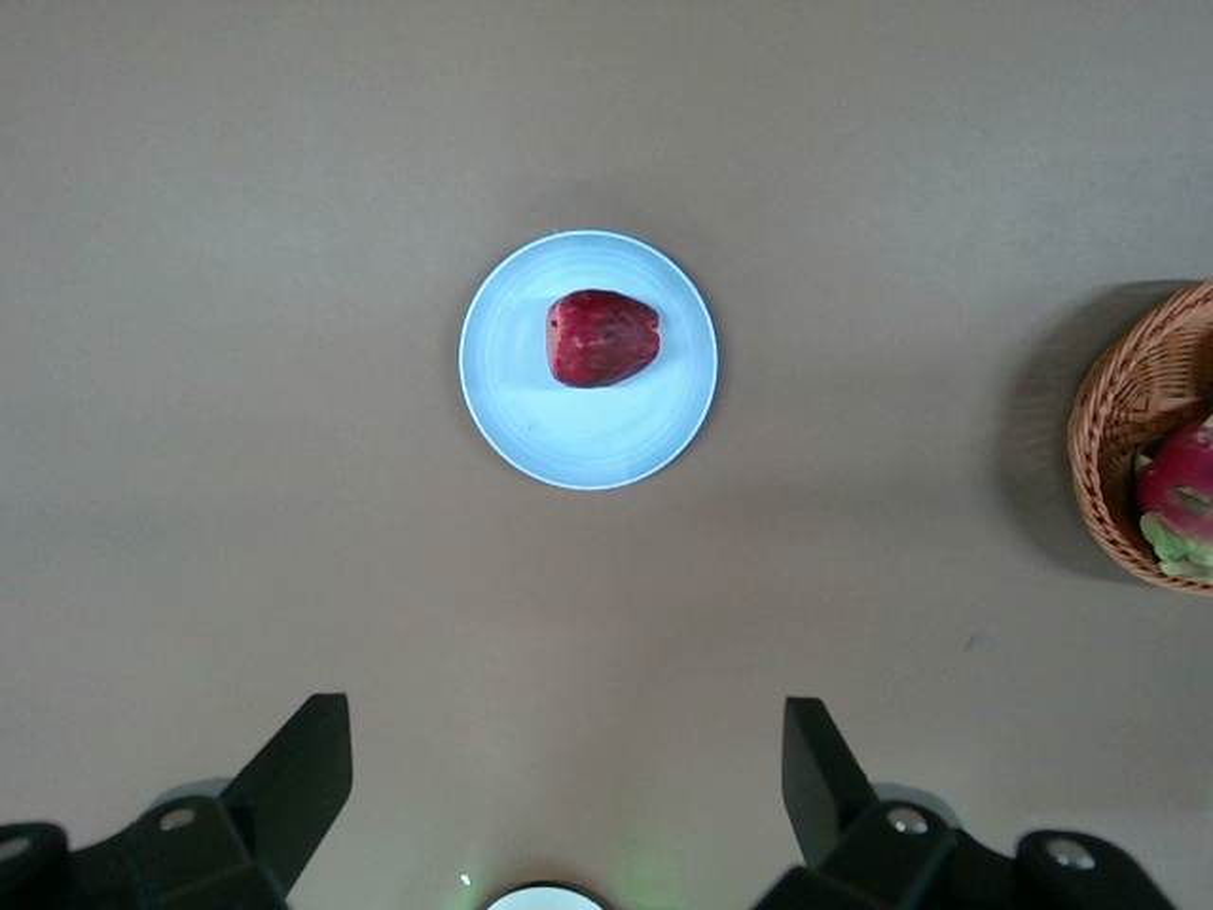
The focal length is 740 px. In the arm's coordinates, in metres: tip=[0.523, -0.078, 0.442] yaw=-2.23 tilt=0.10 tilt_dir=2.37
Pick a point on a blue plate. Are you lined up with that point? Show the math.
Blue plate: at (609, 436)
Where the gripper would land: (606, 439)
Offset right in the image ≈ 0.002 m
Offset up in the image ≈ 0.002 m
Image right, in the arm's axes = (cos(yaw), sin(yaw)) = (cos(-2.23), sin(-2.23)) = (-0.612, -0.790)
Image up, in the arm's axes = (-sin(yaw), cos(yaw)) = (0.790, -0.612)
Move = offset right × image right + offset up × image up = 0.002 × (-0.612, -0.790) + 0.002 × (0.790, -0.612) = (0.000, -0.003) m
New position = tip + move = (0.523, -0.078) + (0.000, -0.003) = (0.523, -0.081) m
Length of the move = √(0.000² + (-0.003)²) = 0.003 m
Lined up (within 0.02 m)? 0.003 < 0.02, so yes
